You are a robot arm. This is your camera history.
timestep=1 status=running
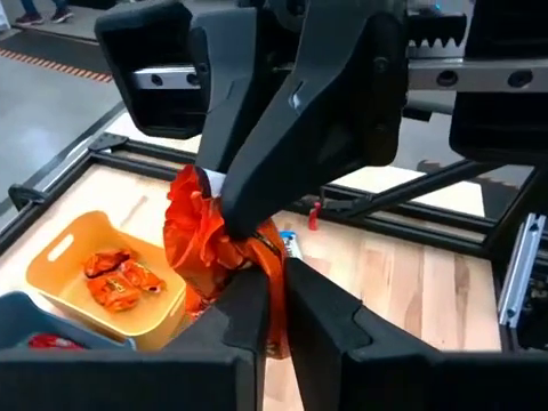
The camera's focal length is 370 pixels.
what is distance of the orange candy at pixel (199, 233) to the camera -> approx. 0.094 meters
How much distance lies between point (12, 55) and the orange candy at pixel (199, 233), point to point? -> approx. 3.960 meters
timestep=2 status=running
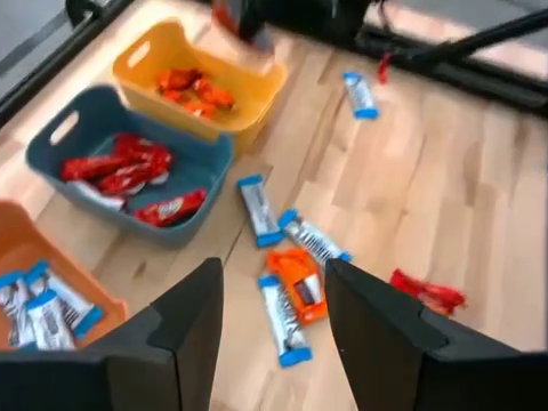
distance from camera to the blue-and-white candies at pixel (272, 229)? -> approx. 0.443 meters
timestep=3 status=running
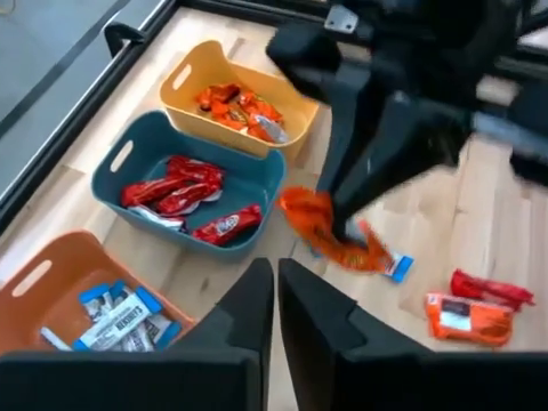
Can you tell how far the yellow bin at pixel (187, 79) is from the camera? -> approx. 0.528 meters
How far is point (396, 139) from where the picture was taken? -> approx. 0.190 meters
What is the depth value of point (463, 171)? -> approx. 0.529 meters
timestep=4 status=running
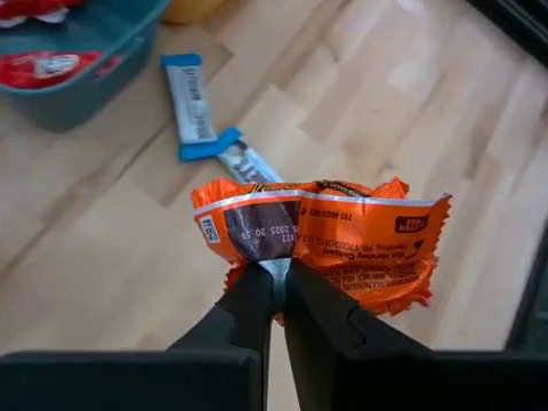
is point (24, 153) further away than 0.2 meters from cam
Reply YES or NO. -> YES
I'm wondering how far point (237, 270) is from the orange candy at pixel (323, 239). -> approx. 0.026 meters
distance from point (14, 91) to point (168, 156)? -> approx. 0.121 meters
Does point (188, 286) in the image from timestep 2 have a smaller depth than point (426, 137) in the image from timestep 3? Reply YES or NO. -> YES
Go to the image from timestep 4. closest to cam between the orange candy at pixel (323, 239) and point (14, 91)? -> the orange candy at pixel (323, 239)
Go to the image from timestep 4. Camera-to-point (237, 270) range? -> approx. 0.101 meters
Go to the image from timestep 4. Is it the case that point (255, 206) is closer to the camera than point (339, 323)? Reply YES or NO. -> NO
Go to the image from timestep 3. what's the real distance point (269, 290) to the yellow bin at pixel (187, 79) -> approx. 0.505 meters
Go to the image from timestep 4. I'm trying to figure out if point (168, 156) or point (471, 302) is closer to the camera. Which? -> point (168, 156)
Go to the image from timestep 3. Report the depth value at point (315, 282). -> approx. 0.088 meters
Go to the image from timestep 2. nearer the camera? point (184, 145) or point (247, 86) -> point (184, 145)
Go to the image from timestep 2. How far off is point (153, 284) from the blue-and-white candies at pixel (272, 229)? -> approx. 0.150 meters
